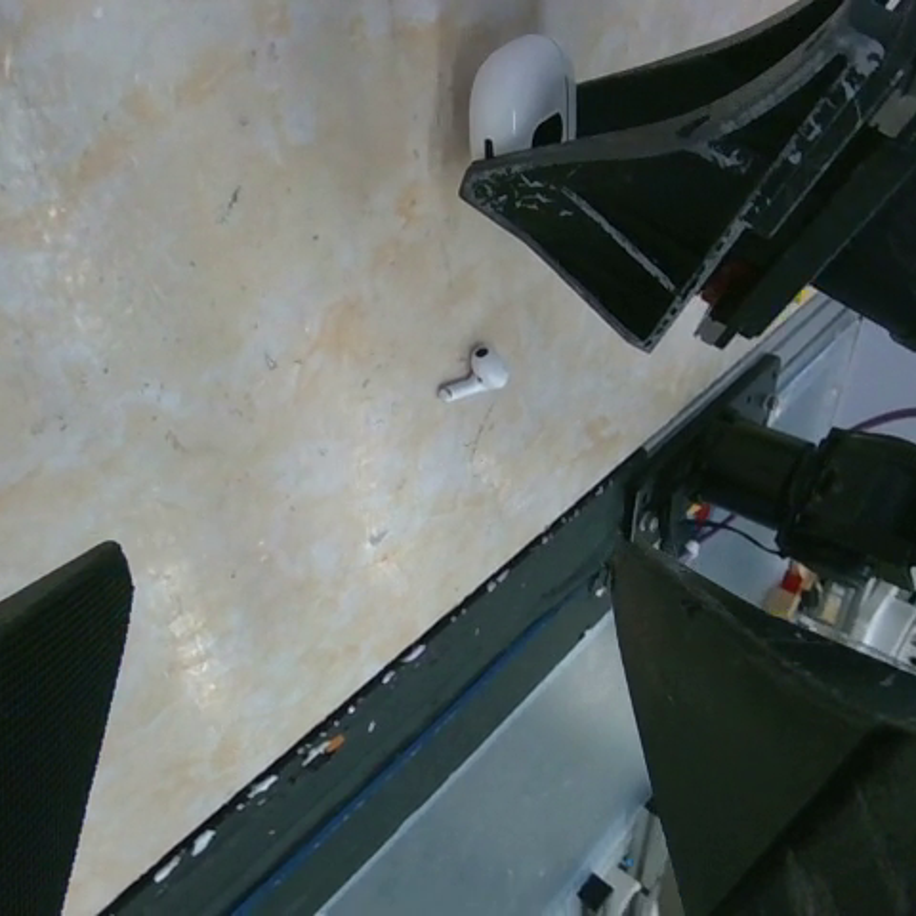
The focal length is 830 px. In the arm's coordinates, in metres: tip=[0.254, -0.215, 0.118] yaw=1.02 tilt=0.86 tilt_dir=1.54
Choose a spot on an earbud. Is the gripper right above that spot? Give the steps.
Earbud: at (491, 373)
Going straight down, the gripper lands at: (83, 397)
Error right in the picture ≈ 0.166 m
Error up in the picture ≈ -0.037 m (measured in the arm's xy plane; from this camera angle, the point appears above the landing spot)
Picture right, in the arm's axes = (cos(yaw), sin(yaw)) = (cos(1.02), sin(1.02)) = (0.523, 0.852)
Picture up, in the arm's axes = (-sin(yaw), cos(yaw)) = (-0.852, 0.523)
Move = error right × picture right + error up × picture up = 0.166 × (0.523, 0.852) + (-0.037) × (-0.852, 0.523) = (0.118, 0.122) m
Target = tip + move = (0.254, -0.215) + (0.118, 0.122) = (0.372, -0.093) m
Distance to move = √(0.118² + 0.122²) = 0.170 m
Lined up (within 0.02 m)? 0.170 ≥ 0.02, so no
